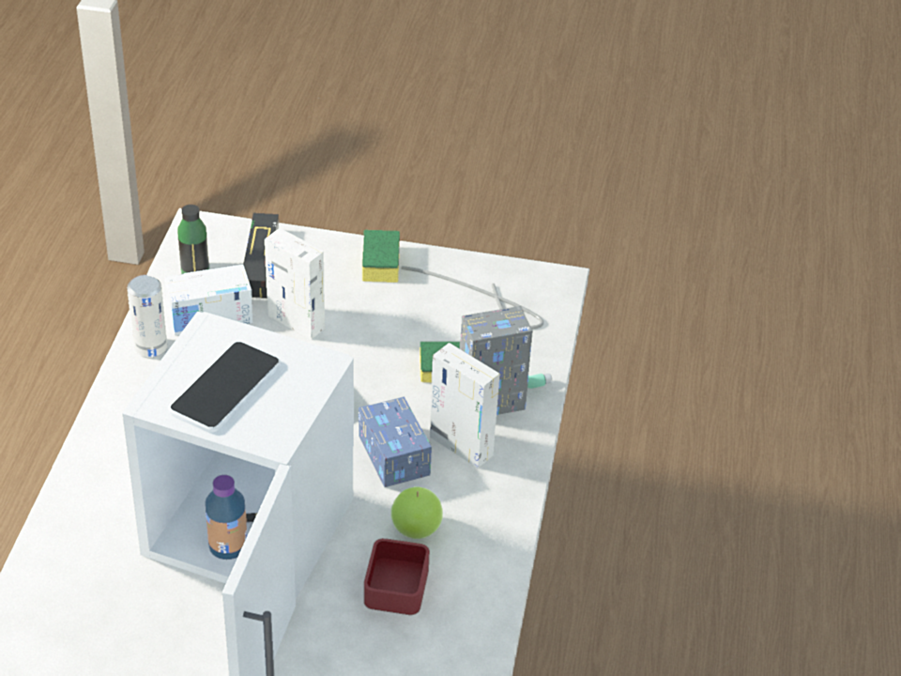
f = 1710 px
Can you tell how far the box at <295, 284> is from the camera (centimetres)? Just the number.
272
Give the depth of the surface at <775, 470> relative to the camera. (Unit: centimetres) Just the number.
359
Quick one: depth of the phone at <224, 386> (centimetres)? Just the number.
228
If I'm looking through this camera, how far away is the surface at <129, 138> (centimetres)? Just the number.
378
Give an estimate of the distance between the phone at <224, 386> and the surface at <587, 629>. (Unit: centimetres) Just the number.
123
